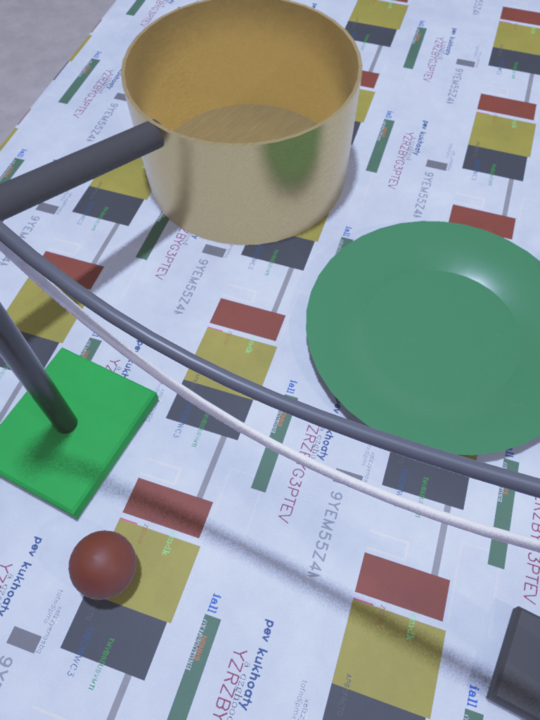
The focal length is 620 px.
The plate @ (432, 335) is how far from the camera in cm? Reply in plain English.
Measured from the camera, the plate @ (432, 335) is 51.0cm away.
need distance the pot @ (228, 99) to the plate @ (432, 335)
(Unit: cm) Reply in plain English.
The straight-line distance between the pot @ (228, 99) and the plate @ (432, 335) is 34.0cm.
Need the farther of the pot @ (228, 99) and the ball @ (102, 564) from the camera. Reply in plain English.
Of the pot @ (228, 99) and the ball @ (102, 564), the one sitting further away is the pot.
